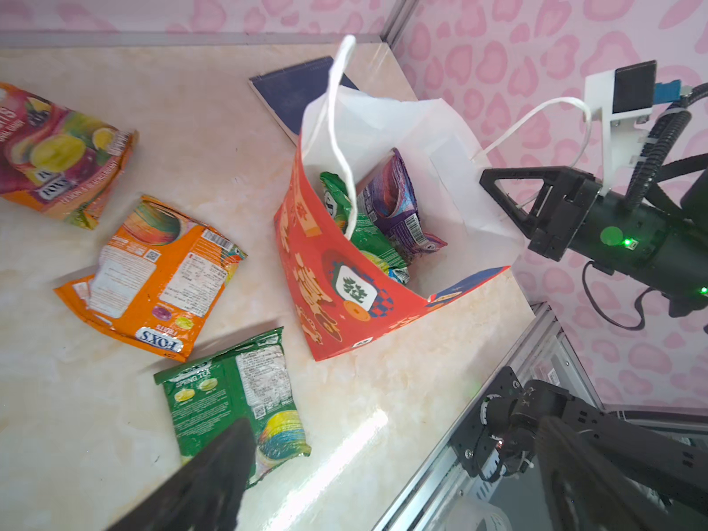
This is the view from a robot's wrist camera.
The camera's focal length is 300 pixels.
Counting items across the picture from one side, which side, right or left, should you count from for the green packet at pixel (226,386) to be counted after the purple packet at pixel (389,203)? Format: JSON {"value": "right"}
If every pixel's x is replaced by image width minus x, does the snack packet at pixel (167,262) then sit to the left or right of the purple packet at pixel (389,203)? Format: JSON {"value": "right"}
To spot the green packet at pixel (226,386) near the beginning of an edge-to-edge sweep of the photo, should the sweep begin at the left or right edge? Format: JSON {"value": "left"}
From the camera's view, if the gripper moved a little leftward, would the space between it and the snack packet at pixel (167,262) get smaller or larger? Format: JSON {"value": "smaller"}
